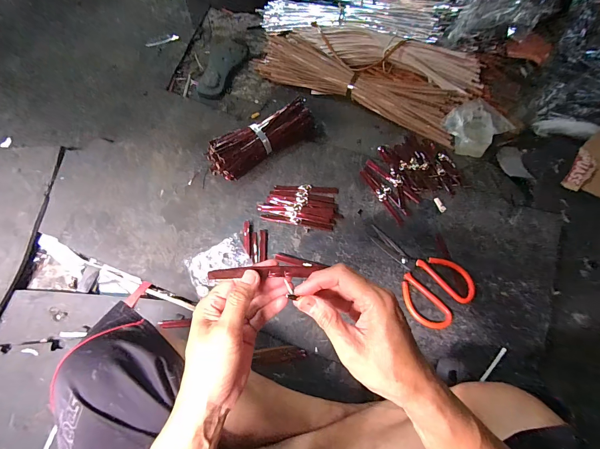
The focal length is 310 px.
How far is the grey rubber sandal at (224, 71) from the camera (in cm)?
86.8
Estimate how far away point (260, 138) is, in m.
0.674
